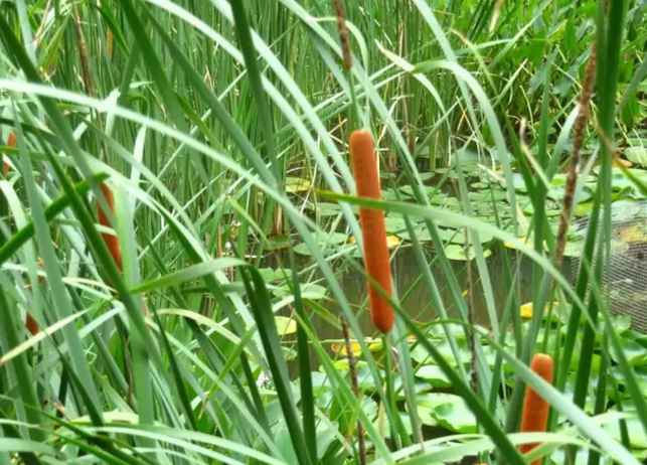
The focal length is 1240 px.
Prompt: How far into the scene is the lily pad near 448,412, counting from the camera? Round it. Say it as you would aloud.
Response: one hundred ninety-six centimetres

